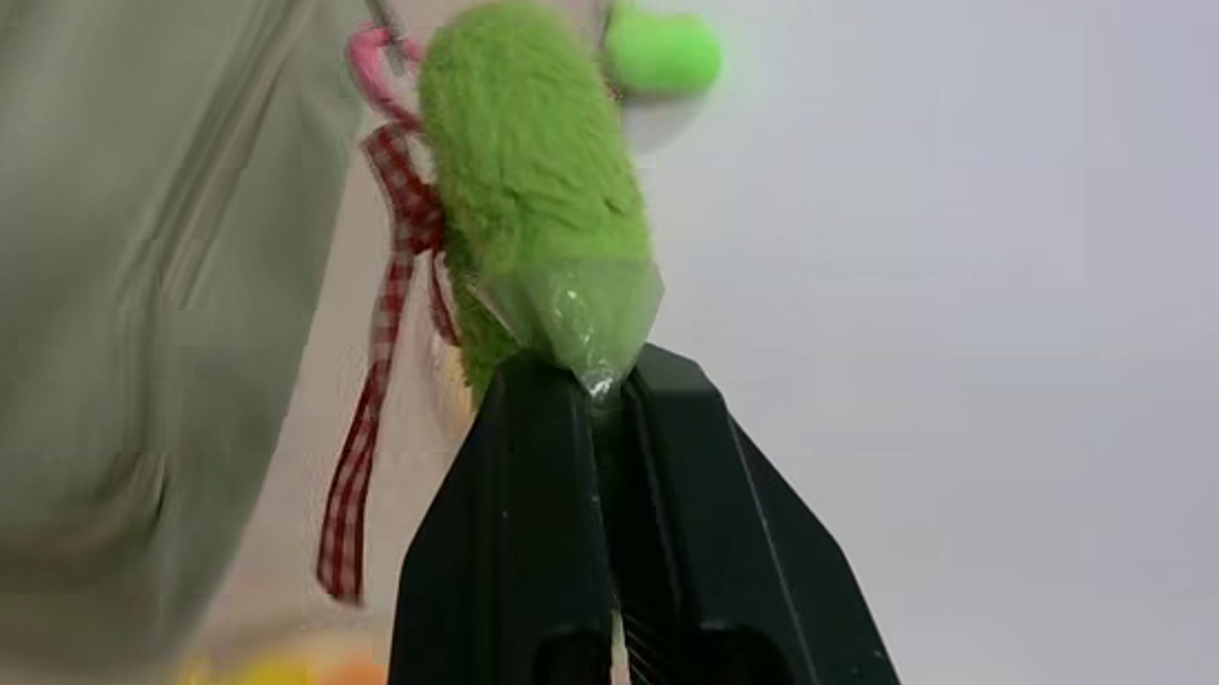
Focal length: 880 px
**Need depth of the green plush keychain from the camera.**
around 9.6 cm

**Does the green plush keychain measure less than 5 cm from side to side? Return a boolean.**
true

